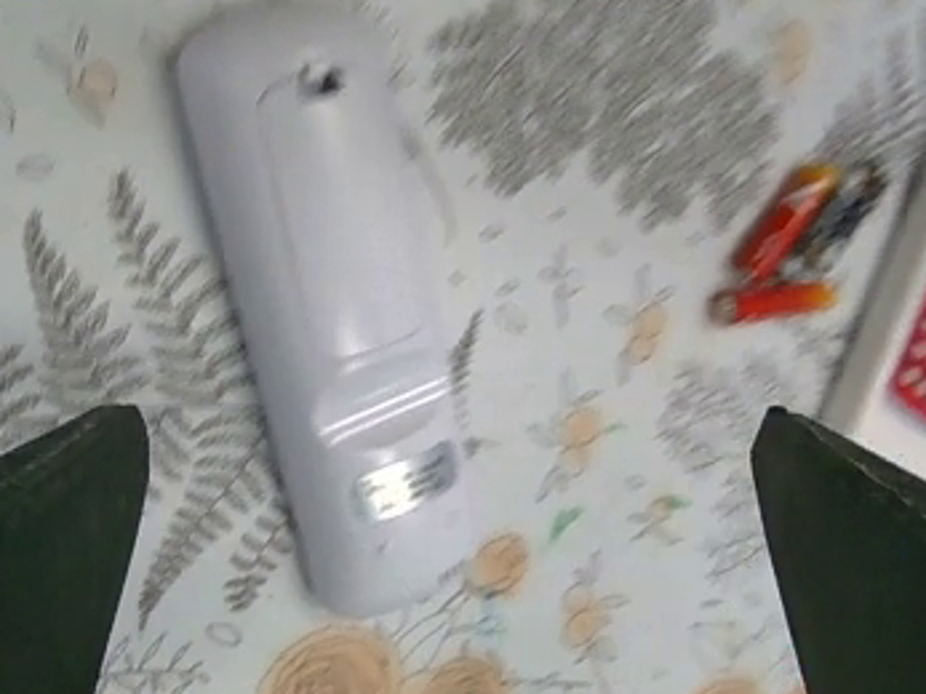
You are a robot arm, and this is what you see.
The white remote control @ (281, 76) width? 5.0 centimeters.
